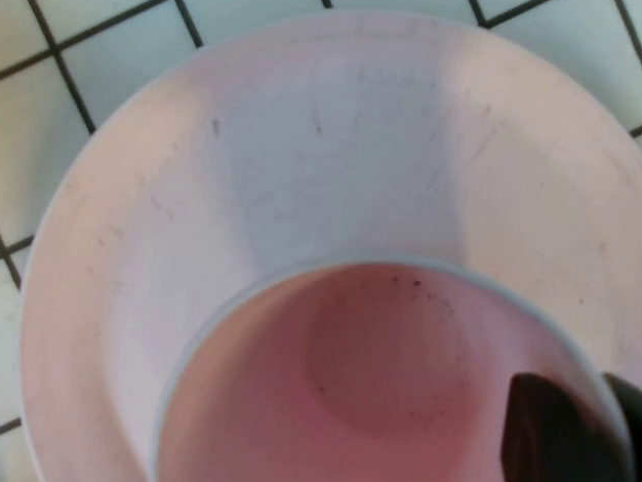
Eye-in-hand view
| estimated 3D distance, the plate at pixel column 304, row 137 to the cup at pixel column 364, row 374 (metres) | 0.084 |
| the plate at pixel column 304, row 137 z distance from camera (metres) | 0.217 |
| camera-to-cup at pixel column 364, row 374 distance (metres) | 0.207 |
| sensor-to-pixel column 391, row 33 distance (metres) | 0.209 |
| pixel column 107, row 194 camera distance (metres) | 0.213 |
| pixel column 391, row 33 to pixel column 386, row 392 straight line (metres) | 0.120 |
